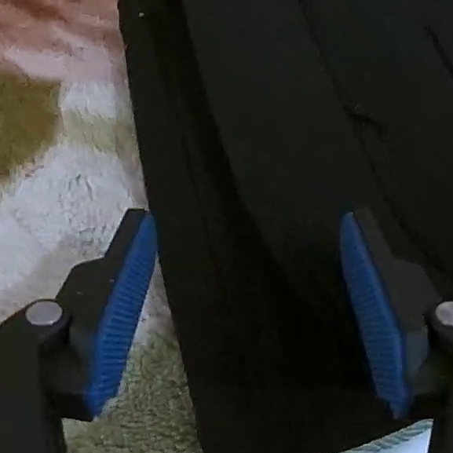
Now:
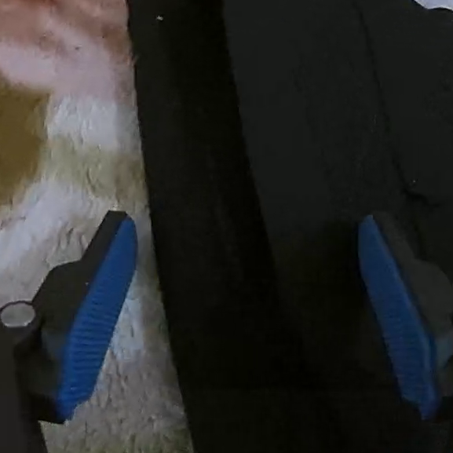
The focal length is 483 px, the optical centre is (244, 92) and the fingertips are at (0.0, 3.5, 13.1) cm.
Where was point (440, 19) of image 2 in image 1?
out of view
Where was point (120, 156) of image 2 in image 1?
[118, 121]
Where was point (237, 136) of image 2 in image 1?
[207, 96]
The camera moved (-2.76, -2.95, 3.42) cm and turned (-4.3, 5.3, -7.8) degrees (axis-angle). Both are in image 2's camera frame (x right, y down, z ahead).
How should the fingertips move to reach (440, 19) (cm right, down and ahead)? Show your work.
Same point in image 1: out of view, so can't triangulate
Estimated depth ≈ 22.8 cm
Right of the camera ≈ 9.9 cm
Down from the camera ≈ -3.7 cm
From the fingertips = (right, down, depth) − fingertips = (9.9, -3.7, 22.8) − (0.0, 3.5, 13.1) = (9.9, -7.2, 9.7) cm
Between the fingers? no
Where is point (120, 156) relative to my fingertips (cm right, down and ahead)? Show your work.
Same point in image 1: (118, 121)
Lens distortion: small
With the camera's turn undone = (118, 121) rotated by (4.3, -5.3, 7.8) degrees = (69, 64)
Shift in y = 64 − 156 = -92 px
Pixels from centre = 64 − 92 = -28 px
Depth = (focal length × move down − pixels from centre × move ahead) ÷ shift = (483 × (-2.95) − (-28) × 3.42) ÷ (-92) = (-1424.85 − (-95.76)) ÷ (-92) = -1329.09 ÷ (-92) = 14.4 cm
Right of the camera = (x − centre x) × depth ÷ focal length = (120 − 244) × 14.4 ÷ 483 = -3.7 cm
Down from the camera = (y − centre y) × depth ÷ focal length = (156 − 92) × 14.4 ÷ 483 = 1.9 cm
From the fingertips = (right, down, depth) − fingertips = (-3.7, 1.9, 14.4) − (0.0, 3.5, 13.1) = (-3.7, -1.6, 1.3) cm
Between the fingers? no
